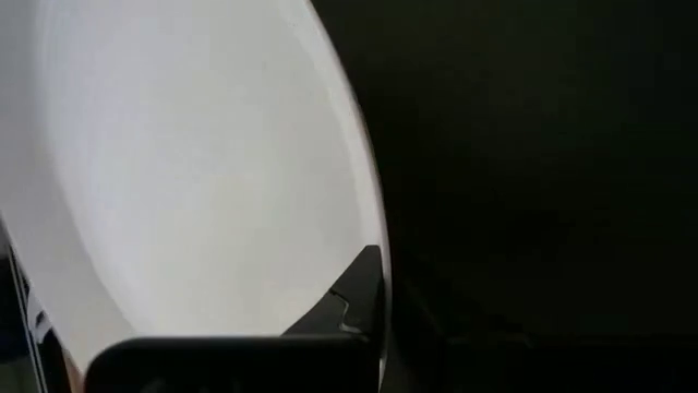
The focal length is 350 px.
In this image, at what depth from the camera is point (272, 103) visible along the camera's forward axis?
0.426ft

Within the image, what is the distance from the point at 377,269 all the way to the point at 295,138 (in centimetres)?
6.3

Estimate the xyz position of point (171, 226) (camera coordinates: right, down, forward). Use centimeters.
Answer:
(-8.9, 1.3, 17.3)

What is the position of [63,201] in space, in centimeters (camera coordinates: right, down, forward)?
(-16.2, 0.1, 19.6)

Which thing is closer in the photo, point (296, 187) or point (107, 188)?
point (296, 187)

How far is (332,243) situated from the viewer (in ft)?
0.418

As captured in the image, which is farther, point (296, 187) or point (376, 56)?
point (376, 56)

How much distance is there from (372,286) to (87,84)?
0.599ft

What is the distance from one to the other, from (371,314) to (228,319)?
11.8cm

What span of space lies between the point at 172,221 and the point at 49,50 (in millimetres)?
106

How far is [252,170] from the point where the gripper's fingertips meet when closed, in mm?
68

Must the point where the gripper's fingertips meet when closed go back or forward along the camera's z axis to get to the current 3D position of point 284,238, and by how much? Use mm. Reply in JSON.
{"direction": "forward", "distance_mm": 30}

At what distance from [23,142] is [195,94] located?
0.118m

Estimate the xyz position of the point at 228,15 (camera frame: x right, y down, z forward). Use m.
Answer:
(-0.045, -0.067, 0.127)

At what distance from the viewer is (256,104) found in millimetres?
134

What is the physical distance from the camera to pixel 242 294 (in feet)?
0.510

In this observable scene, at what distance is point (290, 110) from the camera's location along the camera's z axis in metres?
0.126

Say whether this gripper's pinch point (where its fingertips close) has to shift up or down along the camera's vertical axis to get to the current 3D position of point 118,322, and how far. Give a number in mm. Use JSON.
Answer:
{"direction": "down", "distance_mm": 49}

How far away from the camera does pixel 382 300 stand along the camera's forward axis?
80mm

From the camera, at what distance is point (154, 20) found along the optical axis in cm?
14.4

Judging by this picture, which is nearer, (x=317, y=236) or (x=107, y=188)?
(x=317, y=236)

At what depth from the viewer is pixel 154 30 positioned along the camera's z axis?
0.479 feet

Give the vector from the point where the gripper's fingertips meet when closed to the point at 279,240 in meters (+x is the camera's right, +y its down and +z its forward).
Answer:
(-0.039, -0.003, 0.032)

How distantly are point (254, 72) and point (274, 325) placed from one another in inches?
4.00

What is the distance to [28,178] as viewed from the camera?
0.190 m
